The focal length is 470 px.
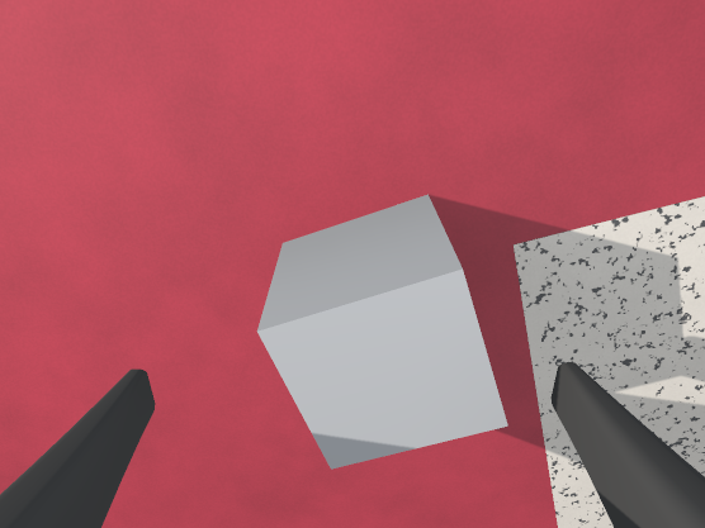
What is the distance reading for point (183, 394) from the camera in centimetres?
16.8

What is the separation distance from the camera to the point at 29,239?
14.0cm

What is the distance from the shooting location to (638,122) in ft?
0.413

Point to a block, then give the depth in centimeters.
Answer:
(379, 336), 10.2 centimeters

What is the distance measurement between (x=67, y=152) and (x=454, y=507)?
18.9 centimetres

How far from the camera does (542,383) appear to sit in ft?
0.546

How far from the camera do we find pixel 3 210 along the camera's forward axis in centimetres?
13.5

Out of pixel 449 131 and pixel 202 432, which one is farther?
pixel 202 432

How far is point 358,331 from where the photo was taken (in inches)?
3.99

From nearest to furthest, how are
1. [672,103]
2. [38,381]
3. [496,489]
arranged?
[672,103] → [38,381] → [496,489]

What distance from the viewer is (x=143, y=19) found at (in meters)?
0.113

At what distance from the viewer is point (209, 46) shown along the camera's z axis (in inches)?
4.56

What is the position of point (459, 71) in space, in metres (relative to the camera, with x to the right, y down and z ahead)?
(0.027, -0.049, 0.119)

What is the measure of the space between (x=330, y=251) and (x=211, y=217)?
1.54 inches

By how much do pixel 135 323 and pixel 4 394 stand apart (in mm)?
61

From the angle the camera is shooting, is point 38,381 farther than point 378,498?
No

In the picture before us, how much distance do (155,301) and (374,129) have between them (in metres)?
0.087

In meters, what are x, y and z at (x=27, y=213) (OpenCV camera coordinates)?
(-0.095, -0.015, 0.136)
